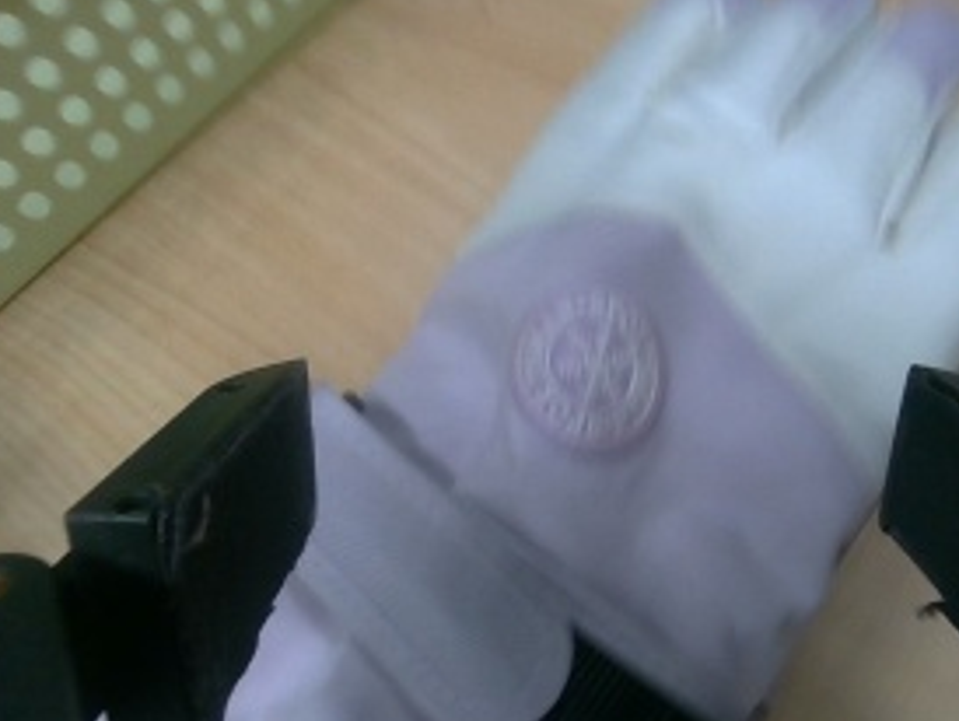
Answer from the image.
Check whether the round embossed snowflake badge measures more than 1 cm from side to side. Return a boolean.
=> true
